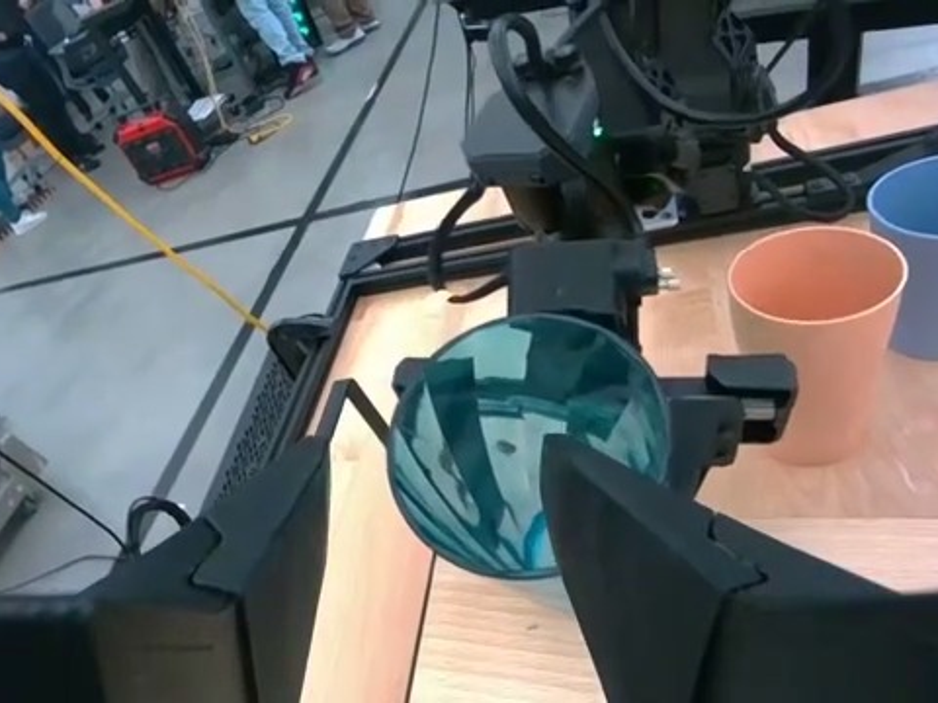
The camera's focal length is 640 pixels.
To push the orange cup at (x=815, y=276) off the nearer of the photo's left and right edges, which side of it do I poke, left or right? left
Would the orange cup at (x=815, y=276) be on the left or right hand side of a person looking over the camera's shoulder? right
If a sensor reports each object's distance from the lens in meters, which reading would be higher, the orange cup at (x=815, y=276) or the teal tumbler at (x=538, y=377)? the orange cup
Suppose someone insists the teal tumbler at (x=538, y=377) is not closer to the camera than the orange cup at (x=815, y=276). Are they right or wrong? wrong
